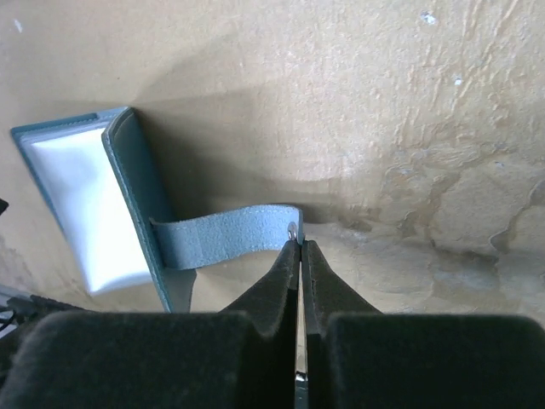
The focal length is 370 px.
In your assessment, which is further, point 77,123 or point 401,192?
point 77,123

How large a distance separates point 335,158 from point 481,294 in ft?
0.250

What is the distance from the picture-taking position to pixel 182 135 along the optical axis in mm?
186

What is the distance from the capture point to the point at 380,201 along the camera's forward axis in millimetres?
140

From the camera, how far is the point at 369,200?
0.468ft

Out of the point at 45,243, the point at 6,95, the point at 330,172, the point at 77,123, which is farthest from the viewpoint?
the point at 45,243

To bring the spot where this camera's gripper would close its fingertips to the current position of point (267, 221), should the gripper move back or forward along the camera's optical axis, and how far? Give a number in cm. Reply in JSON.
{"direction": "forward", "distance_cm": 2.3}

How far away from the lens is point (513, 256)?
0.120 metres

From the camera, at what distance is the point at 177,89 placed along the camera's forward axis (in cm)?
17.3

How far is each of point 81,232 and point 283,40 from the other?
159mm

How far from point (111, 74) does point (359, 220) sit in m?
0.144

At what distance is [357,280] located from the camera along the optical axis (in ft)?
0.544

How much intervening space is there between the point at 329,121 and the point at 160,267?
107 mm

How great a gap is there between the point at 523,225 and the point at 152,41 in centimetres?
16.5

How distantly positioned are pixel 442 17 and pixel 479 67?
18 millimetres

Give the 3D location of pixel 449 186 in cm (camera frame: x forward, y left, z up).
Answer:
(12.2, -6.1, 0.6)

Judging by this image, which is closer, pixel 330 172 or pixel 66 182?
pixel 330 172

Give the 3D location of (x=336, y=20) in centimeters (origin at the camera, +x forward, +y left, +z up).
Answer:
(11.9, -2.1, 5.9)

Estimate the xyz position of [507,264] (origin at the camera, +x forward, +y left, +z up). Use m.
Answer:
(0.122, -0.083, -0.021)

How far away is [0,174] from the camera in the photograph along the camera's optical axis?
340mm

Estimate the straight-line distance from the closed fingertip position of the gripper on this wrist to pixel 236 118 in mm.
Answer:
62

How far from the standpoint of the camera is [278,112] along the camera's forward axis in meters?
0.147

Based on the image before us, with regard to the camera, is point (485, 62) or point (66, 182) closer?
point (485, 62)

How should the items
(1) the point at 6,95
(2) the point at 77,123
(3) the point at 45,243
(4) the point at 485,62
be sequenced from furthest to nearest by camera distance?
(3) the point at 45,243
(1) the point at 6,95
(2) the point at 77,123
(4) the point at 485,62

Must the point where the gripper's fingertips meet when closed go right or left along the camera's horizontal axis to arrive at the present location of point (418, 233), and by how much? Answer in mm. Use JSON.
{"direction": "right", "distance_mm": 44}

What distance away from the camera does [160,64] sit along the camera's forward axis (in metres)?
0.172

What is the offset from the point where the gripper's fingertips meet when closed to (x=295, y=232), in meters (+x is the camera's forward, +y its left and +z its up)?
(0.008, 0.002, 0.006)
